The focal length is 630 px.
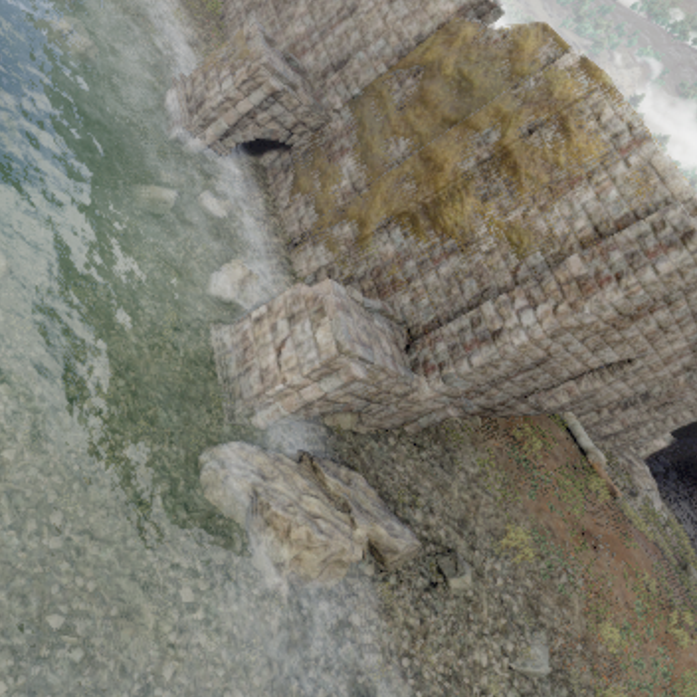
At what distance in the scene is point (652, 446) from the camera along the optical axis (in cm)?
3073

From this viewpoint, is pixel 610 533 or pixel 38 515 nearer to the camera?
pixel 38 515

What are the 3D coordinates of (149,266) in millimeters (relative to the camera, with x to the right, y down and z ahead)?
(-4720, -1993, 14592)

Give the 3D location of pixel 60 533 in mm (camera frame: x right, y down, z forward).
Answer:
(-4348, 2707, 9784)

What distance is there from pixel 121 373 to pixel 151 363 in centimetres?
81

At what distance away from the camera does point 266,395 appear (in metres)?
13.6

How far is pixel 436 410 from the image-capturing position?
17.0 meters

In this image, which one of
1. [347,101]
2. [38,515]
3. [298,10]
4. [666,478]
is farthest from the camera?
[666,478]

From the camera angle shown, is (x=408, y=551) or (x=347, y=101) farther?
(x=347, y=101)

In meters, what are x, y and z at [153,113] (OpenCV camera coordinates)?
(-5.91, -7.13, 18.02)

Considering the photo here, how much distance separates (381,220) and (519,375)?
542 cm

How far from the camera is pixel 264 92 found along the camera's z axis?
57.1 ft

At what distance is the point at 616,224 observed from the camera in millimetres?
14121

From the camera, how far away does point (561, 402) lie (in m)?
20.1

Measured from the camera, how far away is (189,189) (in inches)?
682

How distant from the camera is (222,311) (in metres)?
15.5

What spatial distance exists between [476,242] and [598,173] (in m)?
3.19

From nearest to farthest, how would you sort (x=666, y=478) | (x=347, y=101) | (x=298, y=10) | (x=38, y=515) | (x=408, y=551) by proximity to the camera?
1. (x=38, y=515)
2. (x=408, y=551)
3. (x=347, y=101)
4. (x=298, y=10)
5. (x=666, y=478)

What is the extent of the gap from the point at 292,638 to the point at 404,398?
5792 millimetres

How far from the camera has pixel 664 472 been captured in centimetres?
3305

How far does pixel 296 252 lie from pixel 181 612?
10683 mm

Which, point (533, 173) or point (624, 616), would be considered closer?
point (533, 173)

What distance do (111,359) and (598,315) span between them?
403 inches
